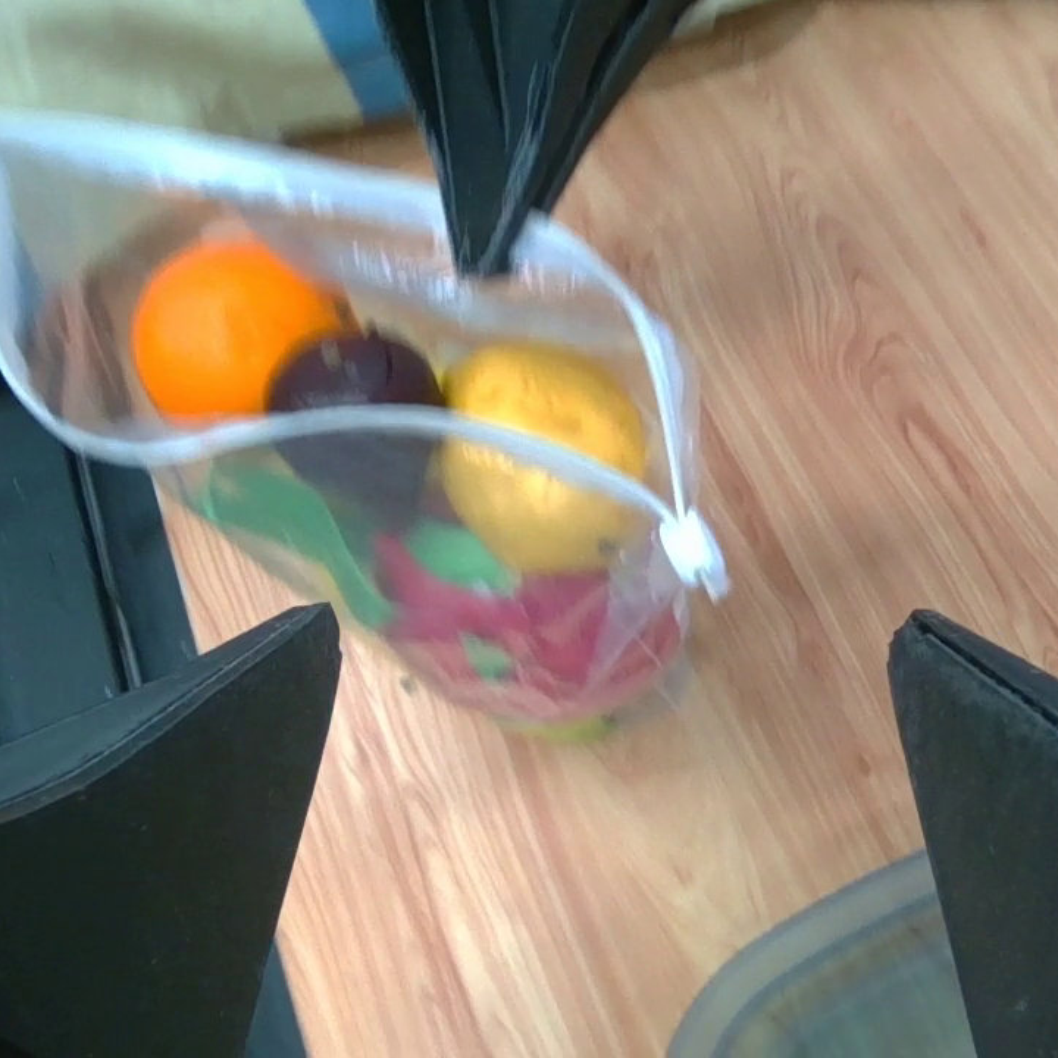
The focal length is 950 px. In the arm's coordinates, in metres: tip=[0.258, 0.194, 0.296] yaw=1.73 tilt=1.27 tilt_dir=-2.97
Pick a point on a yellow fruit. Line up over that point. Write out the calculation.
Yellow fruit: pixel (553, 526)
Going straight down, the gripper lands at: (628, 809)
Error right in the picture ≈ -0.017 m
Error up in the picture ≈ 0.053 m
Picture right, in the arm's axes = (cos(yaw), sin(yaw)) = (cos(1.73), sin(1.73)) = (-0.159, 0.987)
Picture up, in the arm's axes = (-sin(yaw), cos(yaw)) = (-0.987, -0.159)
Move = error right · picture right + error up · picture up = -0.017 · (-0.159, 0.987) + 0.053 · (-0.987, -0.159) = (-0.050, -0.025) m
Target = tip + move = (0.258, 0.194) + (-0.050, -0.025) = (0.208, 0.169) m
Length of the move = √((-0.050)² + (-0.025)²) = 0.056 m
Lined up to begin with (within 0.02 m)? 0.056 ≥ 0.02, so no
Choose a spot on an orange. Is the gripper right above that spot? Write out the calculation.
Orange: pixel (227, 313)
Going straight down, the gripper lands at: (628, 809)
Error right in the picture ≈ -0.114 m
Error up in the picture ≈ 0.121 m
Picture right, in the arm's axes = (cos(yaw), sin(yaw)) = (cos(1.73), sin(1.73)) = (-0.159, 0.987)
Picture up, in the arm's axes = (-sin(yaw), cos(yaw)) = (-0.987, -0.159)
Move = error right · picture right + error up · picture up = -0.114 · (-0.159, 0.987) + 0.121 · (-0.987, -0.159) = (-0.101, -0.132) m
Target = tip + move = (0.258, 0.194) + (-0.101, -0.132) = (0.157, 0.062) m
Length of the move = √((-0.101)² + (-0.132)²) = 0.166 m
Lined up (within 0.02 m)? 0.166 ≥ 0.02, so no
